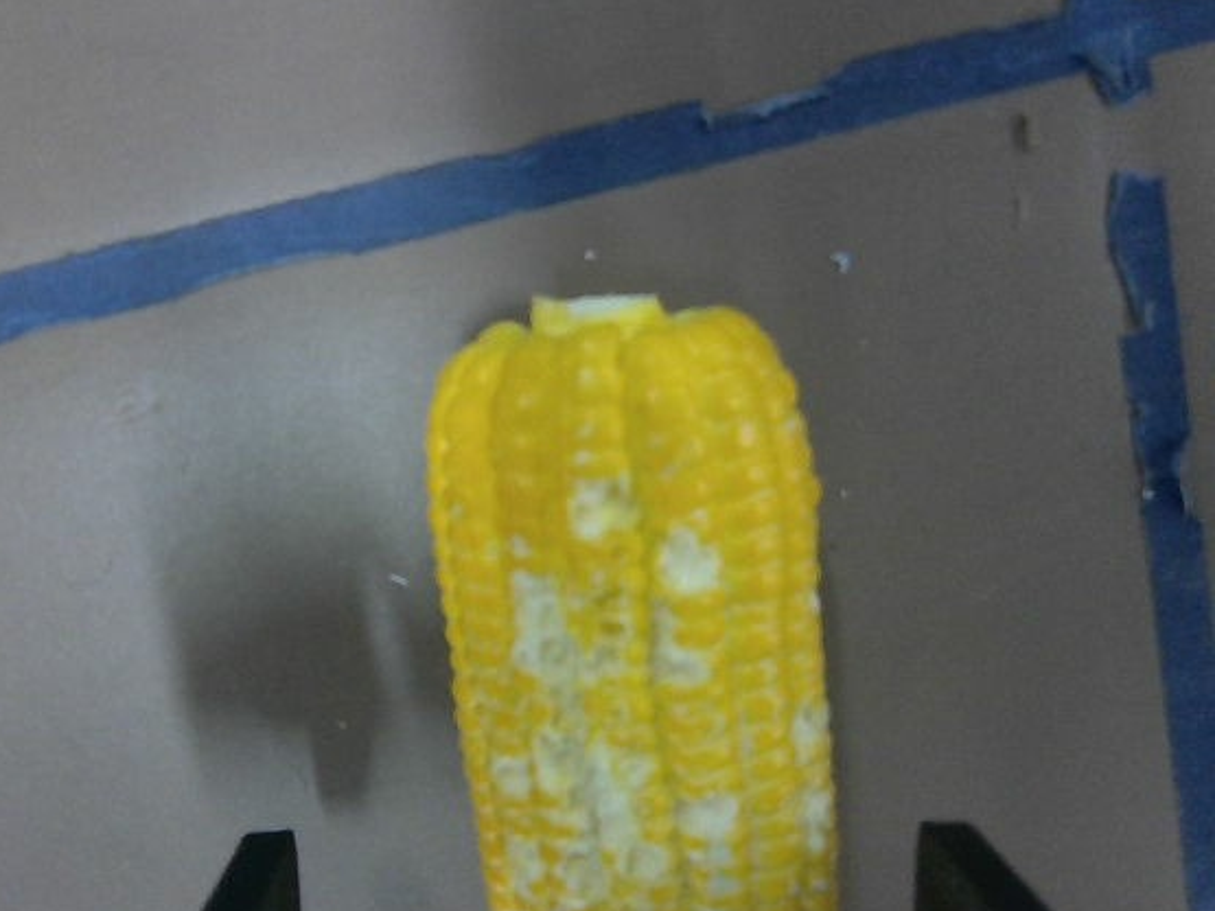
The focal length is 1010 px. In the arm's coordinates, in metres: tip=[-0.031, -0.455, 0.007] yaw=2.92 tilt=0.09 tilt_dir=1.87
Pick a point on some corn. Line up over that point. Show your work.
Corn: at (629, 493)
Where the gripper would land: (599, 851)
Offset right in the picture ≈ -0.001 m
Offset up in the picture ≈ 0.064 m
Picture right, in the arm's axes = (cos(yaw), sin(yaw)) = (cos(2.92), sin(2.92)) = (-0.976, 0.220)
Picture up, in the arm's axes = (-sin(yaw), cos(yaw)) = (-0.220, -0.976)
Move = offset right * picture right + offset up * picture up = -0.001 * (-0.976, 0.220) + 0.064 * (-0.220, -0.976) = (-0.013, -0.063) m
Goal = tip + move = (-0.031, -0.455) + (-0.013, -0.063) = (-0.044, -0.518) m
Length of the move = sqrt((-0.013)^2 + (-0.063)^2) = 0.064 m
Lined up before the move (within 0.02 m)? 0.064 >= 0.02, so no
